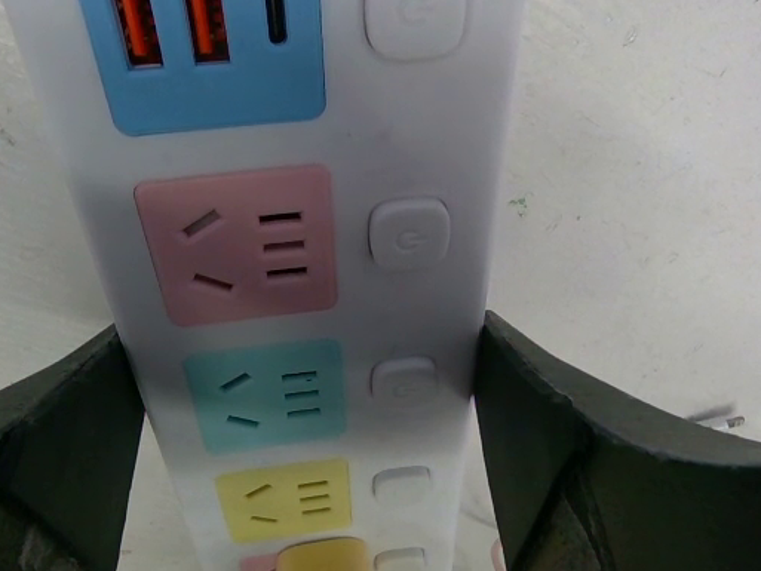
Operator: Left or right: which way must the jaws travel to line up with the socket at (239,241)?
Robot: Left.
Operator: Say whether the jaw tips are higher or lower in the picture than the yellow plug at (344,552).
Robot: The jaw tips are higher in the picture.
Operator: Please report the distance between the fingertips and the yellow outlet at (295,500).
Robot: It measures 1.9in.
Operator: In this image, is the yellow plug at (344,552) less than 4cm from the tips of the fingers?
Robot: no
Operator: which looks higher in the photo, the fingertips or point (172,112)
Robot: In the photo, point (172,112) appears higher than the fingertips.
